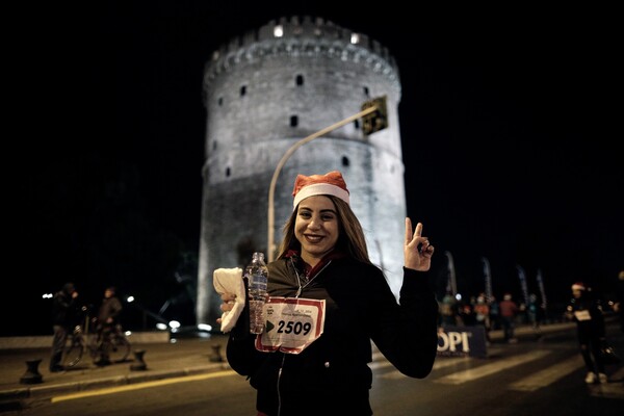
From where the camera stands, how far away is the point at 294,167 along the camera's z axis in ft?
85.8

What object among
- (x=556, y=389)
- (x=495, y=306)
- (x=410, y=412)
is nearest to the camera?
(x=410, y=412)

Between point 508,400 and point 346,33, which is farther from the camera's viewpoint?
point 346,33

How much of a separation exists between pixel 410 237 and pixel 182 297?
3473 centimetres

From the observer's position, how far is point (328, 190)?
7.43 ft

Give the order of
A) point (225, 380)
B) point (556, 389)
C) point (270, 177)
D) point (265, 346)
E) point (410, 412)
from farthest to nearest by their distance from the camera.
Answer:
point (270, 177) → point (225, 380) → point (556, 389) → point (410, 412) → point (265, 346)

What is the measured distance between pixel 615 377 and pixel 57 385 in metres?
9.68

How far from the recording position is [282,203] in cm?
2573

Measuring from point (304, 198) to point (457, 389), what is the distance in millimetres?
5668

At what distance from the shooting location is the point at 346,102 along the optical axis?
89.8 feet

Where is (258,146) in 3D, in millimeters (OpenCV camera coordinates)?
(-3440, -3975, 26516)

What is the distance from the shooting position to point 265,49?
1091 inches

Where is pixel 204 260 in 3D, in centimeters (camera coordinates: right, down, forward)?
(-735, 359, 2820)

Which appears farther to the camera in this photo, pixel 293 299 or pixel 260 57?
pixel 260 57

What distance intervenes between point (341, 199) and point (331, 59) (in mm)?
27319

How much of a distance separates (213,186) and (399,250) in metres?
13.5

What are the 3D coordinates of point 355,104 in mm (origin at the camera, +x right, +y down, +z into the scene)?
(2887, -6921, 27609)

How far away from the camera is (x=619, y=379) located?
7.13m

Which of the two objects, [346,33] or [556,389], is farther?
[346,33]

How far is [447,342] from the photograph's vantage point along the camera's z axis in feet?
35.0

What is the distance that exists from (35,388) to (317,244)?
6.95 m

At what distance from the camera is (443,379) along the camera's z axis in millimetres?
7461

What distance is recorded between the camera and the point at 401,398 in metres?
5.99
